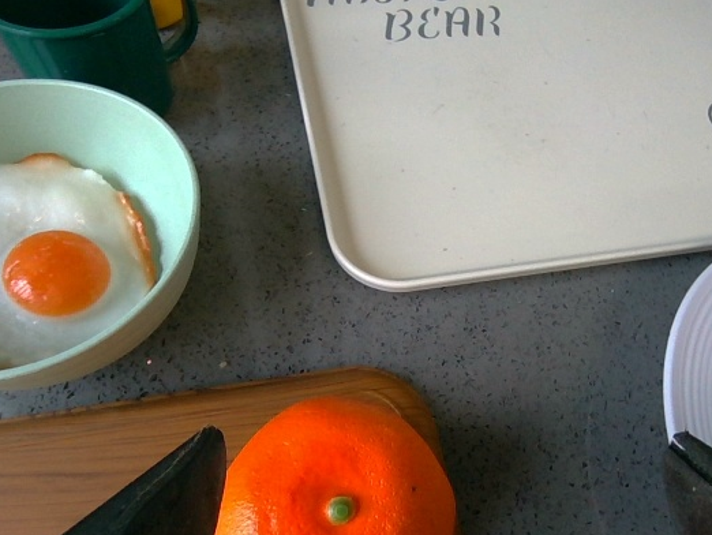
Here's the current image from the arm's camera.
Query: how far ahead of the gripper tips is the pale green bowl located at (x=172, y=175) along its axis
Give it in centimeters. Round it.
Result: About 15 cm along the axis.
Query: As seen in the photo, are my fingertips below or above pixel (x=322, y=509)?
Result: The fingertips appear above pixel (x=322, y=509) in the photo.
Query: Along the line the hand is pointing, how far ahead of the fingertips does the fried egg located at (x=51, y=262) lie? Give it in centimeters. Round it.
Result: Roughly 12 cm.
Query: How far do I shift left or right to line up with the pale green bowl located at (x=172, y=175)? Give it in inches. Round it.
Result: Roughly 4 in left for the pale green bowl located at (x=172, y=175).
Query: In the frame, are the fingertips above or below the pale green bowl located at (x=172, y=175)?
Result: In the frame, the fingertips are below the pale green bowl located at (x=172, y=175).
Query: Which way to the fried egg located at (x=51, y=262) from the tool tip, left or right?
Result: Left, as far as I can tell.
